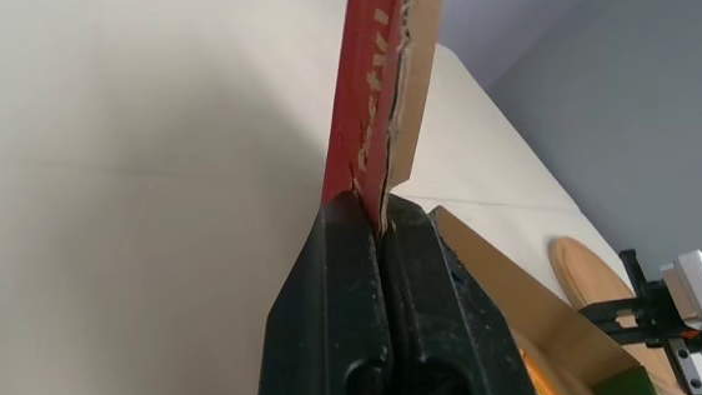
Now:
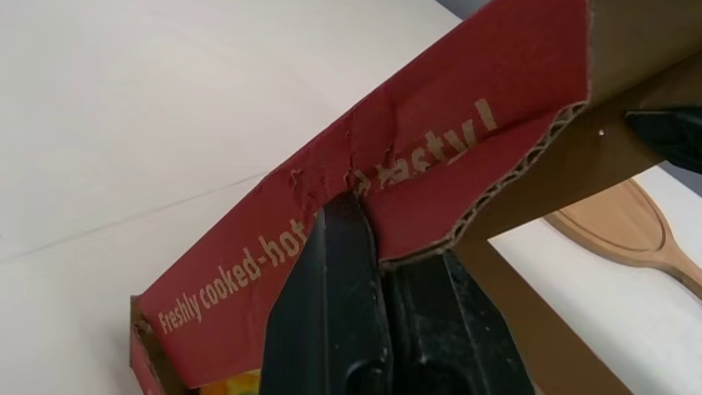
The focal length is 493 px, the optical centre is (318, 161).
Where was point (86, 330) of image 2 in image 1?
[250, 271]
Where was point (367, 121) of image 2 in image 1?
on the gripper
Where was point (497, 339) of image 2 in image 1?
on the gripper
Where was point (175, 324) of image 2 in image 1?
hidden
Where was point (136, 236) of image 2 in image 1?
[285, 212]
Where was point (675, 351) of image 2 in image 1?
out of view
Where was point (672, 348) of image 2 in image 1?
out of view
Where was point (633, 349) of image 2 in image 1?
out of view
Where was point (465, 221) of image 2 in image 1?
on the gripper
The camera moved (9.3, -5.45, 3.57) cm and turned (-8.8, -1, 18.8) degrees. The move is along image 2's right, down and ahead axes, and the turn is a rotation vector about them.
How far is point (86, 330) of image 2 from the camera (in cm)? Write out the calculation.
Match in image 1: (250, 271)
Lens distortion: small
With the camera's turn undone = (250, 271) rotated by (8.8, 1, -18.8) degrees = (286, 209)
Parallax in x = 286 - 86 = 200 px
Pixels from centre = 286 - 318 = -32 px
Depth = (focal length · move right - pixels from centre · move ahead) / parallax = (493 · 9.3 - (-32) · 3.57) / 200 = (4584.9 - (-114.24)) / 200 = 4699.14 / 200 = 23.5 cm
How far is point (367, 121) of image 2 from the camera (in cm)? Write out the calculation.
Match in image 1: it moves with the camera, so can't triangulate
Estimated depth ≈ 8.9 cm
